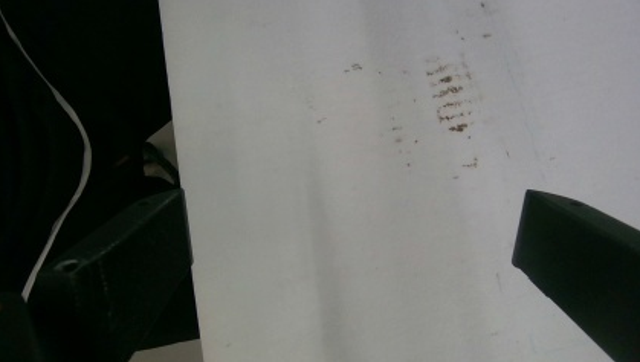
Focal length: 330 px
camera to pixel (216, 280) distance pls
Answer in millimetres. Reply in plain English. Answer: Approximately 257 millimeters.
What's the spatial distance between pixel (112, 193) and pixel (352, 341) (millimetres)? Reply in plain English. Answer: Estimated: 305 millimeters.
Report the depth value at pixel (200, 116). Answer in millimetres. Reply in plain English. Answer: I'd estimate 278 millimeters.
closest to cam between pixel (352, 341) and pixel (298, 43)? Reply in plain English. Answer: That's pixel (352, 341).
Which has the larger depth value, pixel (112, 193) or pixel (176, 214)? Reply in plain English. Answer: Looks like pixel (112, 193).
